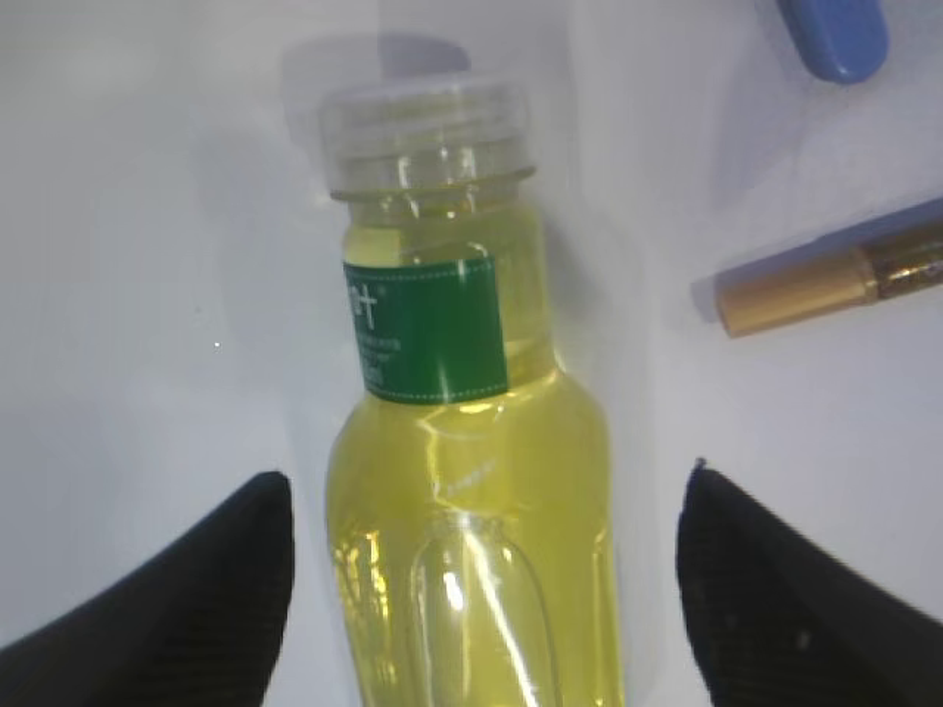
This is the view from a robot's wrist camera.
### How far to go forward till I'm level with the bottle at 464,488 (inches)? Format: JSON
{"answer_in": 0.5}

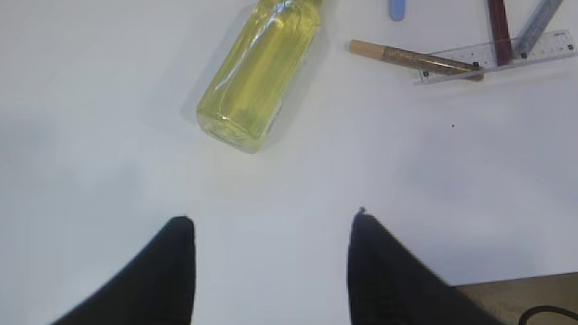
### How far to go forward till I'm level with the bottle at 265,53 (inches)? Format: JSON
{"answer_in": 11.7}

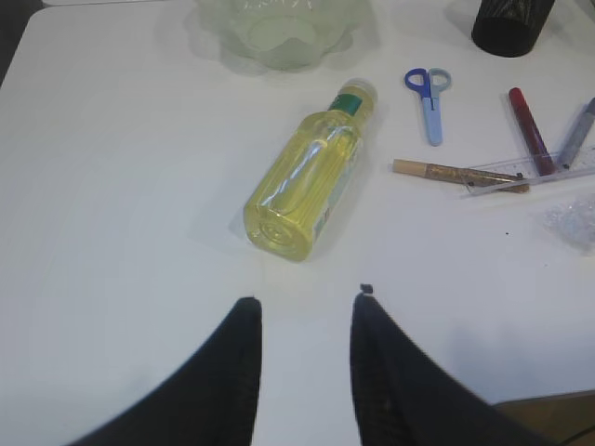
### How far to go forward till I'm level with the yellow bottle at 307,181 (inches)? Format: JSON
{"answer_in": 10.3}

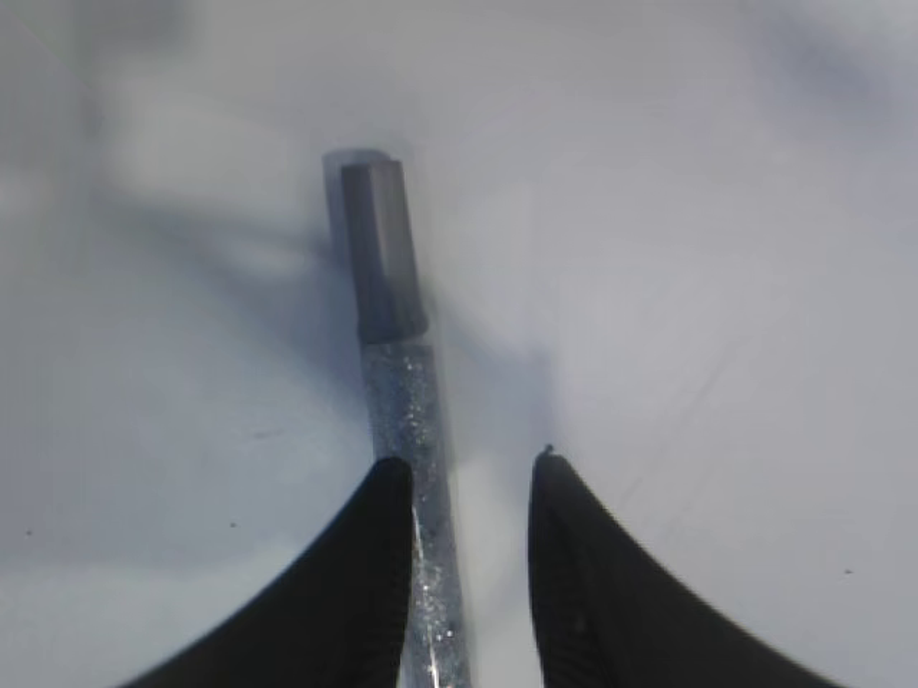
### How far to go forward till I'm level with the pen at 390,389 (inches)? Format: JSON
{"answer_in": 0.9}

